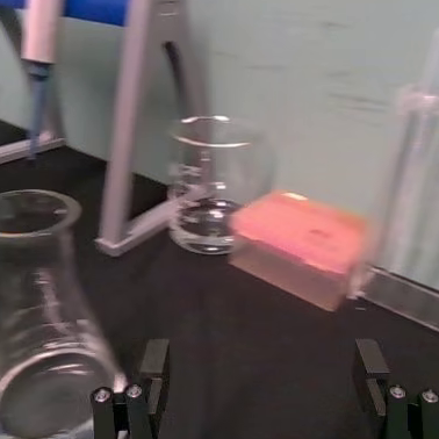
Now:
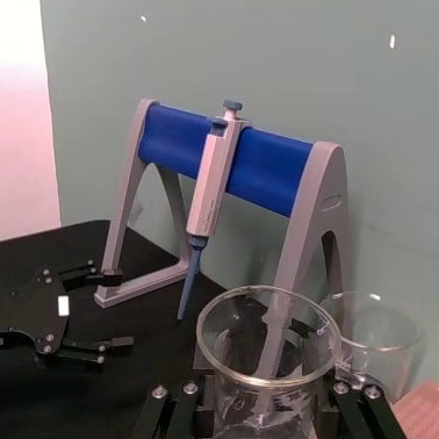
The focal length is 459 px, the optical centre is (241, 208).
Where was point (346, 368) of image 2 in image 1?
[196, 174]
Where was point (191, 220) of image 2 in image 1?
[26, 47]
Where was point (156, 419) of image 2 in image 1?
on the gripper
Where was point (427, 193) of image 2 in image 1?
[265, 4]
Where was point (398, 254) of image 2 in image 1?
[246, 75]
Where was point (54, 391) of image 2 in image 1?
out of view
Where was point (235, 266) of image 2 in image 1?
[99, 129]
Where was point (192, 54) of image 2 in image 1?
out of view
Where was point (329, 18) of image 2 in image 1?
out of view
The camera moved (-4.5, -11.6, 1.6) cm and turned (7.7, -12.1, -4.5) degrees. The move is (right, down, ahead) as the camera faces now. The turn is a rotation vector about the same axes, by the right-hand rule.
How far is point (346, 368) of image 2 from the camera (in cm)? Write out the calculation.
Same point in image 1: (196, 174)
Lens distortion: small
Without the rotation = (196, 174) rotated by (-7.7, 12.1, 4.5) degrees = (294, 236)
Parallax in y = 236 - 368 = -132 px
Pixels from centre = 236 - 208 = 28 px
Depth = (focal length · move down - pixels from centre · move ahead) / parallax = (459 · (-11.6) - 28 · 1.6) / (-132) = (-5324.4 - 44.8) / (-132) = -5369.2 / (-132) = 40.7 cm
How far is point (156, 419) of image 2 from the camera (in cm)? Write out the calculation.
Same point in image 1: it moves with the camera, so can't triangulate
Depth ≈ 12.8 cm
